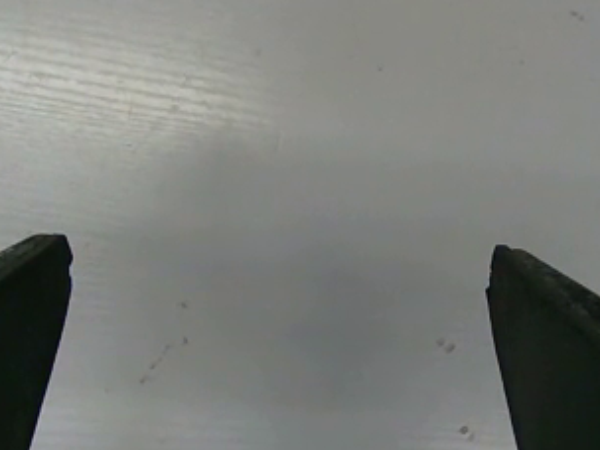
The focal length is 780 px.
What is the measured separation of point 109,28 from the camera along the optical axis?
0.320m

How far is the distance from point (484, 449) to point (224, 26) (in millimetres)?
222

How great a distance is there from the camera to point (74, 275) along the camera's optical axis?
329mm

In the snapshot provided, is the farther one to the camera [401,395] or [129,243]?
[401,395]

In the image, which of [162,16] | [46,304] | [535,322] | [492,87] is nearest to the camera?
[535,322]

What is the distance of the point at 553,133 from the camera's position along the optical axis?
0.349 meters

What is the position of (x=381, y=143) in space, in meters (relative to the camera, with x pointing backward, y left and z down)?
(-0.339, -0.036, -0.036)

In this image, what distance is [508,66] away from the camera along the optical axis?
34.3 cm

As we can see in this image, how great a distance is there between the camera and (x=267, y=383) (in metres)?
0.344

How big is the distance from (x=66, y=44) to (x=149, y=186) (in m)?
0.068

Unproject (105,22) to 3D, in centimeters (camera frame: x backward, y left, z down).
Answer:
(-32.0, 8.1, -8.5)

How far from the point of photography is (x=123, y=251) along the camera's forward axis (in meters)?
0.330

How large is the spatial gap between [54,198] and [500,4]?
0.694ft

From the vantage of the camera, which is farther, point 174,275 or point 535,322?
point 174,275

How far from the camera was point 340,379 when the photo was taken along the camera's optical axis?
34.8 cm

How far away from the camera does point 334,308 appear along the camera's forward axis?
34.4cm

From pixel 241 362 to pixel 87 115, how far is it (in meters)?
0.124

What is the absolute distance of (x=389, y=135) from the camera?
0.339m

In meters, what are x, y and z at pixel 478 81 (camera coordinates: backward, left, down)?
(-0.342, -0.080, -0.064)

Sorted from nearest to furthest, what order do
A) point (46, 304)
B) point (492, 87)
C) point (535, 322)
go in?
1. point (535, 322)
2. point (46, 304)
3. point (492, 87)

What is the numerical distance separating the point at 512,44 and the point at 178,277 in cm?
18.0
